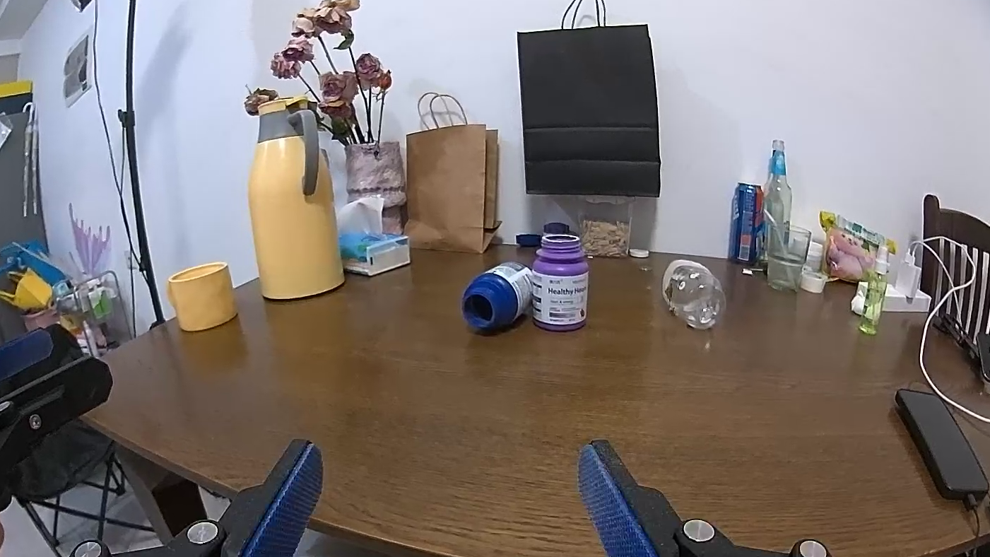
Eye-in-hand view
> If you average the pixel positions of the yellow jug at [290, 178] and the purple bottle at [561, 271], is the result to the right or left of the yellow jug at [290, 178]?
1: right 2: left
1: right
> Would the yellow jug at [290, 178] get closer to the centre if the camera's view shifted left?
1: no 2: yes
2: yes
